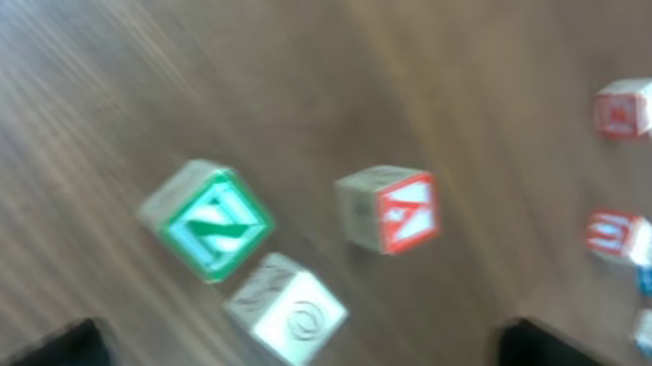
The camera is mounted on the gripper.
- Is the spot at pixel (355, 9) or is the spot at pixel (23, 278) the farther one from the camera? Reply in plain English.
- It would be the spot at pixel (355, 9).
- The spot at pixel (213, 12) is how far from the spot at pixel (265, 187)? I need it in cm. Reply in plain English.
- roughly 7.3 centimeters
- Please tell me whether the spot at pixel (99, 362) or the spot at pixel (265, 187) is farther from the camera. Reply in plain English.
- The spot at pixel (265, 187), it's more distant.
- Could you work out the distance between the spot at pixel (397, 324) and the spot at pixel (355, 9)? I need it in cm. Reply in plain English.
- Somewhere around 16.1 centimeters.
